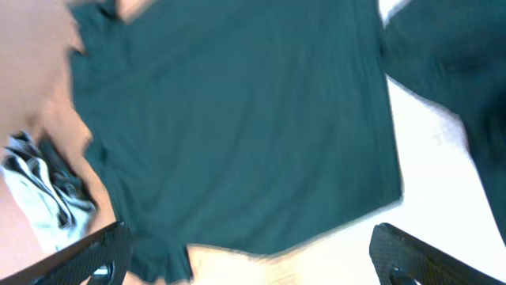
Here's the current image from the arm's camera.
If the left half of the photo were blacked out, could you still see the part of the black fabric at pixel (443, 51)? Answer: yes
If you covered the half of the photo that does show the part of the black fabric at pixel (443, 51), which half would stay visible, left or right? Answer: left
